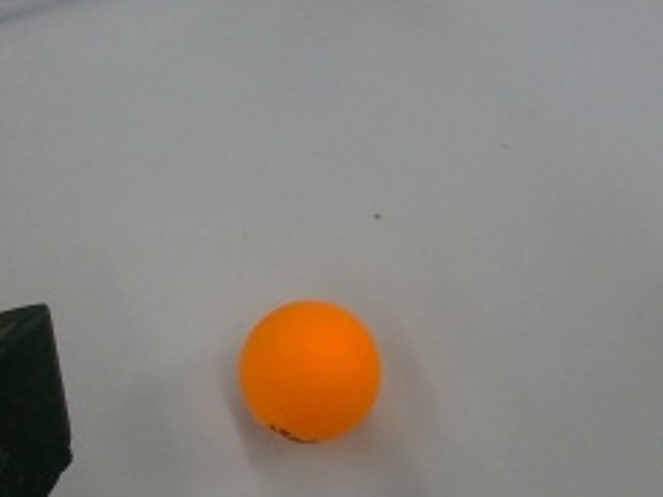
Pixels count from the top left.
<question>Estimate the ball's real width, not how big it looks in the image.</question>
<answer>1.5 inches</answer>
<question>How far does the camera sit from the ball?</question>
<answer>6.2 inches</answer>
